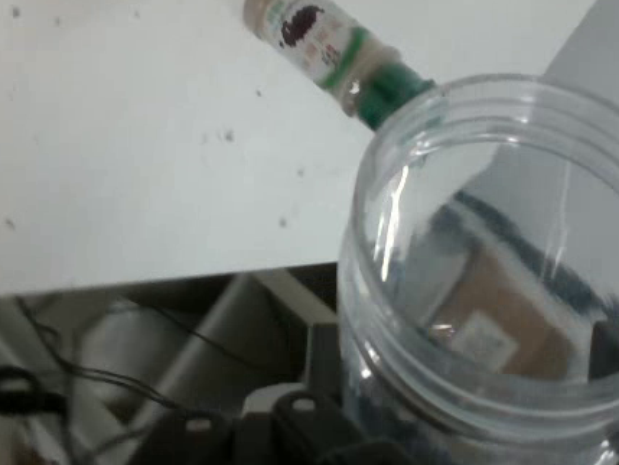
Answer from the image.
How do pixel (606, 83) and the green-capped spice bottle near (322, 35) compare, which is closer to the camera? The green-capped spice bottle near (322, 35), by the look of it.
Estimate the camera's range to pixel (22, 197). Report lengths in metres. 0.406 metres, roughly.
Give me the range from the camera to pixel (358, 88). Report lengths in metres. 0.399 metres or so.
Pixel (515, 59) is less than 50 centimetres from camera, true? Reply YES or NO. NO.
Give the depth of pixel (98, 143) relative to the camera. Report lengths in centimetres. Roughly 41.9 centimetres from the viewpoint.
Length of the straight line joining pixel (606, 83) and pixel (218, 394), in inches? About 31.2 inches apart.
